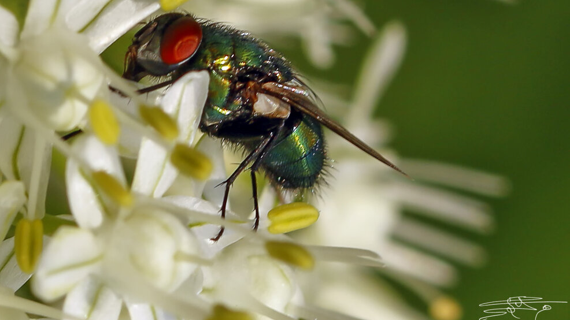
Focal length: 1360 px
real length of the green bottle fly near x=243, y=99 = 1 centimeter
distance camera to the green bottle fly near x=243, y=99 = 5 centimeters
